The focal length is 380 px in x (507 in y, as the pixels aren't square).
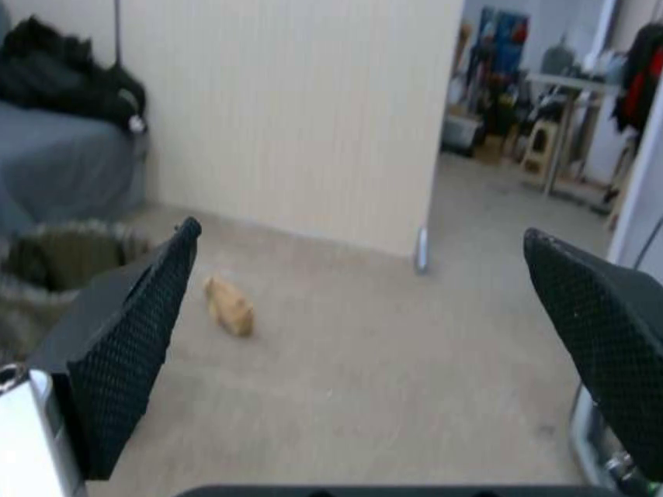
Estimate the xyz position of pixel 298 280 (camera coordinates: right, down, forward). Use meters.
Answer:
(-0.112, 0.083, 1.321)

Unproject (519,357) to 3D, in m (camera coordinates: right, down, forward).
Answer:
(0.570, 0.247, 1.149)

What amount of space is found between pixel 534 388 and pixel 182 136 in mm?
1439

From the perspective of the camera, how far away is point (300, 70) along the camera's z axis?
1.494 m

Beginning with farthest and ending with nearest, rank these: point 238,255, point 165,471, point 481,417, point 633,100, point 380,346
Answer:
point 633,100 > point 238,255 > point 380,346 > point 481,417 > point 165,471

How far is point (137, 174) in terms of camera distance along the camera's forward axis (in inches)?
60.67

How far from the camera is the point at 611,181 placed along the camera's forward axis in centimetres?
395.9

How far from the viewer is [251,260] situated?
1.385 m

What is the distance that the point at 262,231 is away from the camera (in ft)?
5.315

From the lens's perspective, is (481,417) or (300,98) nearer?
(481,417)

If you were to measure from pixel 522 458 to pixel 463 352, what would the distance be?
330 millimetres

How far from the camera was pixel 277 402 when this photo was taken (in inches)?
33.14

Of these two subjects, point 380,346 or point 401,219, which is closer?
point 380,346

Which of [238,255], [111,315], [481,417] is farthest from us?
[238,255]

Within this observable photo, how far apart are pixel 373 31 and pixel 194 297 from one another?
972 mm

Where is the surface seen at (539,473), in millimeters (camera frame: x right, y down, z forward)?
(433, 352, 788)

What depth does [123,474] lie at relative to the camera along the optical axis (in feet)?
2.117

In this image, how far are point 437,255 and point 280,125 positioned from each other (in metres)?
0.818

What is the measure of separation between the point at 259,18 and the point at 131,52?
0.524 meters

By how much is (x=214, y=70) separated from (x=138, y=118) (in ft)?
1.043

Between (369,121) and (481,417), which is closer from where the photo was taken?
(481,417)

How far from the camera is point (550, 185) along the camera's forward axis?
358.5 cm

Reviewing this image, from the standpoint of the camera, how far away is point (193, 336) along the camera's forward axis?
0.980 metres
